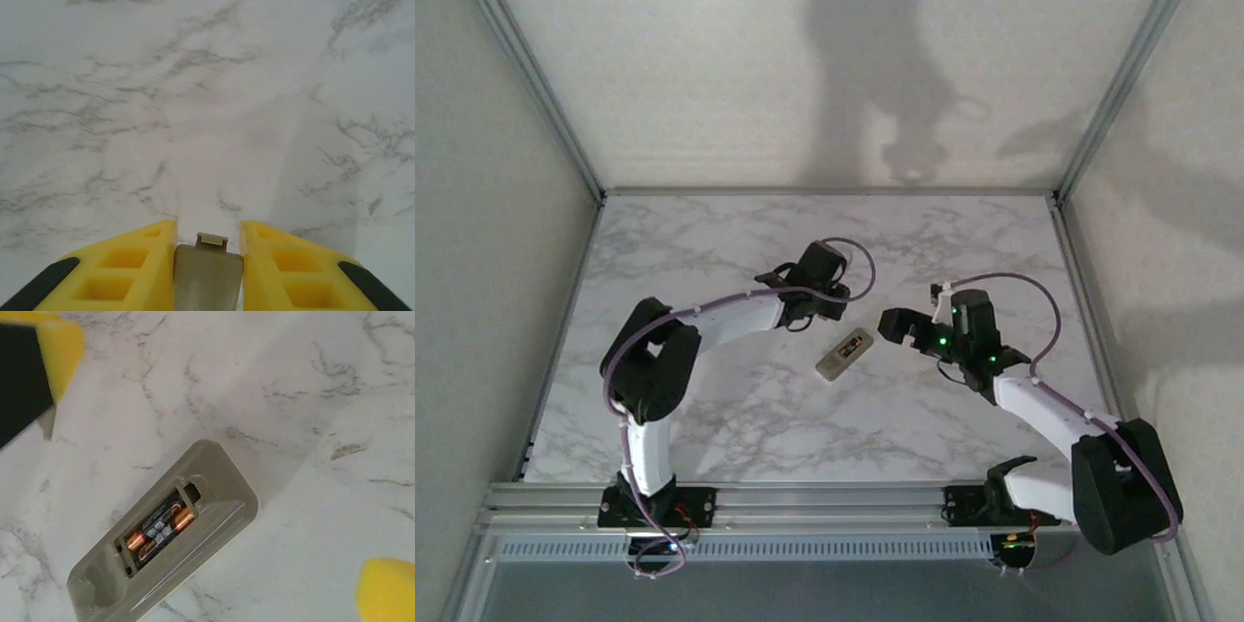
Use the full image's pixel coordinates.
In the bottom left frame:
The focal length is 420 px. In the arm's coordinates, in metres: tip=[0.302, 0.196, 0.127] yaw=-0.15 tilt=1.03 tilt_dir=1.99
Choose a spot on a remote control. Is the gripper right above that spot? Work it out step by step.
Remote control: at (217, 485)
Going straight down, the gripper lands at: (339, 579)
Gap right in the image ≈ -0.042 m
Gap up in the image ≈ 0.041 m
Image right, in the arm's axes = (cos(yaw), sin(yaw)) = (cos(-0.15), sin(-0.15)) = (0.989, -0.149)
Image up, in the arm's axes = (-sin(yaw), cos(yaw)) = (0.149, 0.989)
Move = gap right · image right + gap up · image up = -0.042 · (0.989, -0.149) + 0.041 · (0.149, 0.989) = (-0.035, 0.047) m
Goal = tip + move = (0.302, 0.196) + (-0.035, 0.047) = (0.267, 0.243) m
Distance to move = √((-0.035)² + 0.047²) = 0.059 m
Lined up (within 0.02 m)? 0.059 ≥ 0.02, so no
